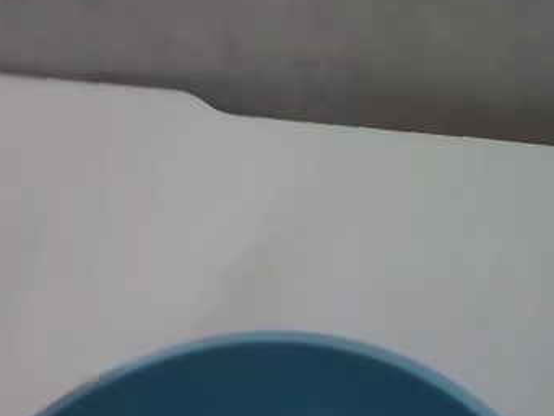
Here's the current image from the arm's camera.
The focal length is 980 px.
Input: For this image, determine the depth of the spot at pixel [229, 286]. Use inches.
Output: 19.3
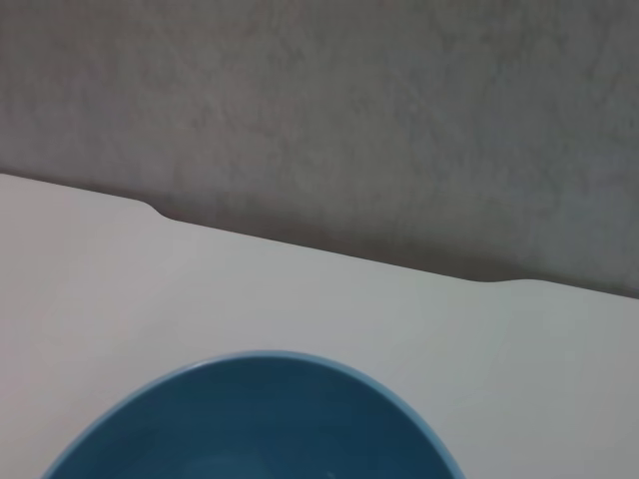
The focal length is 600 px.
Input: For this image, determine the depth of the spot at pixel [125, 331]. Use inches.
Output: 18.6
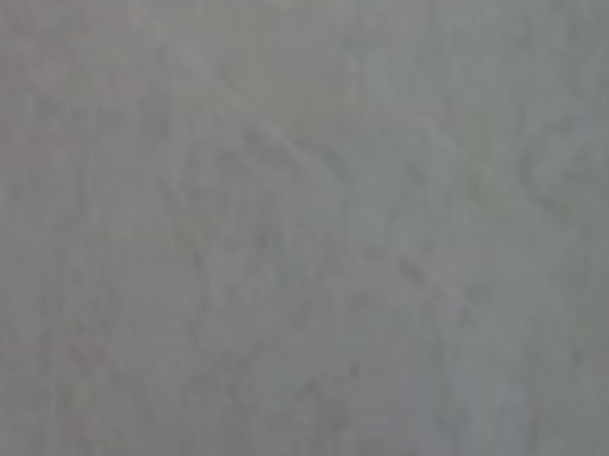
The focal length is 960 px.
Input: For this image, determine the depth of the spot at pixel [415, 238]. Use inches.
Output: 22.5
